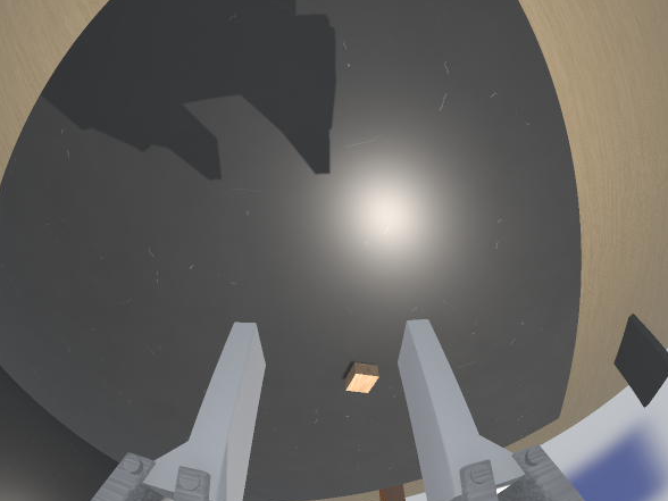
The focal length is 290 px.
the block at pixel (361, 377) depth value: 246 mm.
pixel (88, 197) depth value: 169 mm.
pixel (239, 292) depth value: 213 mm.
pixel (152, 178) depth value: 168 mm.
